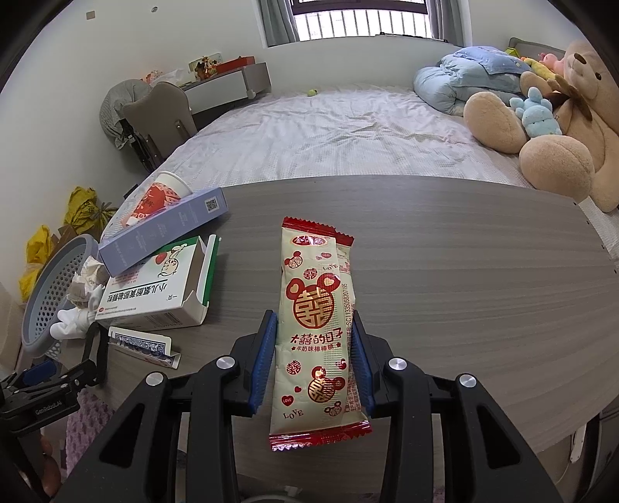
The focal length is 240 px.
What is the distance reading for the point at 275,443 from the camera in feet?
0.255

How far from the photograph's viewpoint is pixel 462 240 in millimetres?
191

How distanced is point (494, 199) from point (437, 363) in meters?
0.224

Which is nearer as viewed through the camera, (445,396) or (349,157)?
(445,396)

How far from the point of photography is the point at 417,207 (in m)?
0.228

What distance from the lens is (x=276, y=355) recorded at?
4.09 inches

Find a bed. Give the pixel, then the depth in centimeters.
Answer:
(329, 135), 62.8 centimeters

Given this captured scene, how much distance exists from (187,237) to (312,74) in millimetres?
1625

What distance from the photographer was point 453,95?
0.688m

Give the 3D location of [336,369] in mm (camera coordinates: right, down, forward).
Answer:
(11, 45, 95)

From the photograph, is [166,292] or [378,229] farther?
[378,229]

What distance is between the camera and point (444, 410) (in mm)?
60

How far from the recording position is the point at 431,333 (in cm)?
14.4

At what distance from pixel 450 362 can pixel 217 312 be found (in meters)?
0.180

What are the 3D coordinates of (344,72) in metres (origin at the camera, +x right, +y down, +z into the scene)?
(0.233, -1.294, 1.214)

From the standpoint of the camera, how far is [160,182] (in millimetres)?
236

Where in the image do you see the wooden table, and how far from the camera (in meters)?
[464,279], 0.165 meters

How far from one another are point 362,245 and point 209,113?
61.99 inches

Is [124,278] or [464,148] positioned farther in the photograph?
[464,148]
